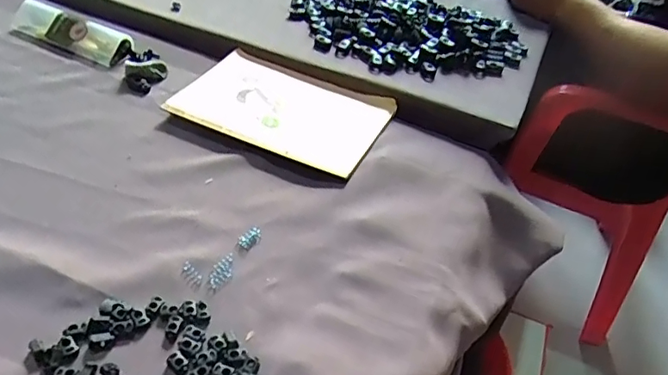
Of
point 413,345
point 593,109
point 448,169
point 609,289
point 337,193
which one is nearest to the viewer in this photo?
point 413,345

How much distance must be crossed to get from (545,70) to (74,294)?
1.918 ft

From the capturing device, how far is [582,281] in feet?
3.174

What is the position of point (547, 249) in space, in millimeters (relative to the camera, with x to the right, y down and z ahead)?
(215, 63, 523)

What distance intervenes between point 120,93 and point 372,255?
1.124 ft

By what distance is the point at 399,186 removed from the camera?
482 millimetres

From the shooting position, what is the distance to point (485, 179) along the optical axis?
515 mm

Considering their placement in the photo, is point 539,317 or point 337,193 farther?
point 539,317

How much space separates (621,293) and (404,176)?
694mm

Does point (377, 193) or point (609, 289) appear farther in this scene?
point (609, 289)

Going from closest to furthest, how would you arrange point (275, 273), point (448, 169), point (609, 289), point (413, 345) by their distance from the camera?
point (413, 345), point (275, 273), point (448, 169), point (609, 289)

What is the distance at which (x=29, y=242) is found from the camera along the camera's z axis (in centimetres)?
40.2

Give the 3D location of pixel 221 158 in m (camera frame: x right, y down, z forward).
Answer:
(-0.108, -0.028, 0.499)

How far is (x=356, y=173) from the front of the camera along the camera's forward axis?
0.486m

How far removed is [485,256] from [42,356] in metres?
0.362

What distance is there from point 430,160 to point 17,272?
1.218 ft

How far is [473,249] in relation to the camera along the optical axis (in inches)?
18.50

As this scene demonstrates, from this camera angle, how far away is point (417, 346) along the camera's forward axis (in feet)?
1.206

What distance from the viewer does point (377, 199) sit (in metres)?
0.465

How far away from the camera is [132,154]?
1.625ft

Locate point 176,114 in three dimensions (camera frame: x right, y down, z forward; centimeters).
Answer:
(-16.1, -7.5, 53.1)

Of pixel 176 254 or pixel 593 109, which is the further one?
pixel 593 109

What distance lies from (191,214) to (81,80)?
246 millimetres
